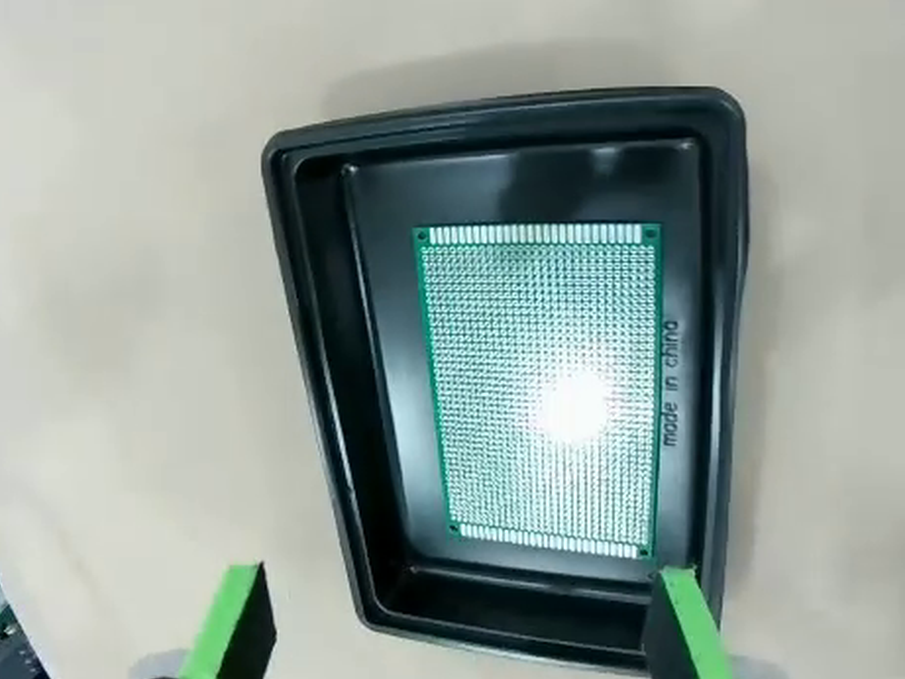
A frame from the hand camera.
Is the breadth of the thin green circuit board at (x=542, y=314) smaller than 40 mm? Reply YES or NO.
NO
